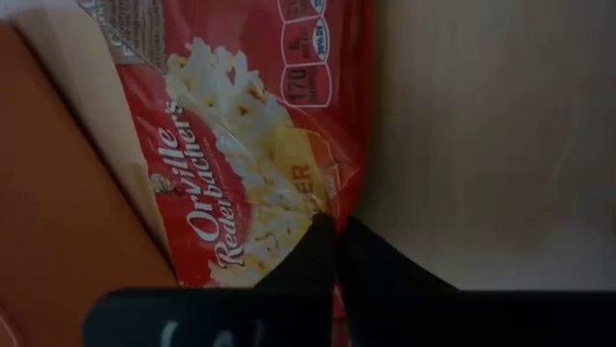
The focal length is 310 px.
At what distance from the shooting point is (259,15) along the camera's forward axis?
97mm

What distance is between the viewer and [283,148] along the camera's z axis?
0.11 metres

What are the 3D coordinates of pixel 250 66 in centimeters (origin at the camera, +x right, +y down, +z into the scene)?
(-2.0, -3.6, 10.4)

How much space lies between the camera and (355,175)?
0.320ft

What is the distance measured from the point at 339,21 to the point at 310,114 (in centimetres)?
2.7

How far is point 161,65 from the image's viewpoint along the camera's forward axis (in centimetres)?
12.2

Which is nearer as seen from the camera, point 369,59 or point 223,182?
point 369,59

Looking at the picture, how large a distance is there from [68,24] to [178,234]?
0.13 m

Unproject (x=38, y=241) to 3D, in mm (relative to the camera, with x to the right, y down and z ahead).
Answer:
(-136, 32, 154)

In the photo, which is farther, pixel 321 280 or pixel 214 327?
pixel 321 280

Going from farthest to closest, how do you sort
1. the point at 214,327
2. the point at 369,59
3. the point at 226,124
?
the point at 226,124 > the point at 369,59 > the point at 214,327

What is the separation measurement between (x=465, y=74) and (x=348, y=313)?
0.07m

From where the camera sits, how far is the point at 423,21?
0.09 m

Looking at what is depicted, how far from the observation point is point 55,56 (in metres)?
0.19

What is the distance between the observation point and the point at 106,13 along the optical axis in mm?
125

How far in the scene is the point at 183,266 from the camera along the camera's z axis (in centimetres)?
16.6

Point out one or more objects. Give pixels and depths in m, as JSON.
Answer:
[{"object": "bag", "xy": [251, 145], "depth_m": 0.114}]

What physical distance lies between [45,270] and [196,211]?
0.08 metres
